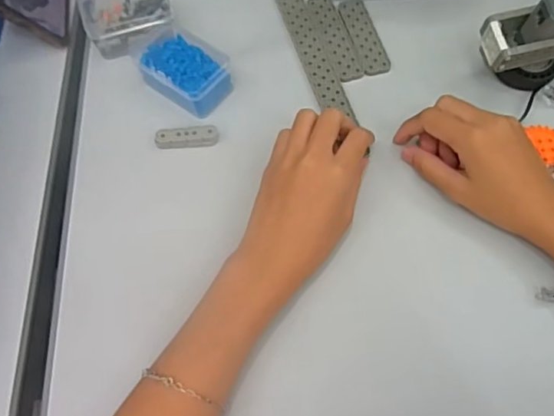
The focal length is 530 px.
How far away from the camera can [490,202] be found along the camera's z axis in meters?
0.38

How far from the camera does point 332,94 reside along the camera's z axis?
46.2cm

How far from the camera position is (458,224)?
1.288 ft

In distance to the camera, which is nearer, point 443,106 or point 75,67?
point 443,106

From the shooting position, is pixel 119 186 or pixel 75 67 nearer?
pixel 119 186

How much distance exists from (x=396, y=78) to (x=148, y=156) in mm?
225

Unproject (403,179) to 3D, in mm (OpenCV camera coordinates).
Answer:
(104, -23, 423)

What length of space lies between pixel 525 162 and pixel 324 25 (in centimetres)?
23.1

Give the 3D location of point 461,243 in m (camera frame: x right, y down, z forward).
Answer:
(0.140, 0.027, 0.386)

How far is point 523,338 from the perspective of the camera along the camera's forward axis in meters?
0.36

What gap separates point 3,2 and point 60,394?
0.31 metres

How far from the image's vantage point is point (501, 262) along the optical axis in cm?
37.7

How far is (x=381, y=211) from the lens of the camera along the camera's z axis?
1.352 feet

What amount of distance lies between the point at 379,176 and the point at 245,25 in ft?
0.66

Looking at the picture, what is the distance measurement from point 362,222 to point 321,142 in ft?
0.24

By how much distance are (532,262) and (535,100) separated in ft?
0.52

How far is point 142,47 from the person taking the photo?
0.47m

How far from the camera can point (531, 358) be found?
1.159ft

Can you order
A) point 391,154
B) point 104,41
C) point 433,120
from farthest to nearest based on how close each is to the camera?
1. point 104,41
2. point 391,154
3. point 433,120

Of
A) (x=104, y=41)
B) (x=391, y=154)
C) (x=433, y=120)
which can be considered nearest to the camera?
(x=433, y=120)

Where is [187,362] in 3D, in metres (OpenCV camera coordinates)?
(-0.054, 0.095, 0.332)

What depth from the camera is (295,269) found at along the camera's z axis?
359 millimetres

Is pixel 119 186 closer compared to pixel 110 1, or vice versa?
pixel 119 186
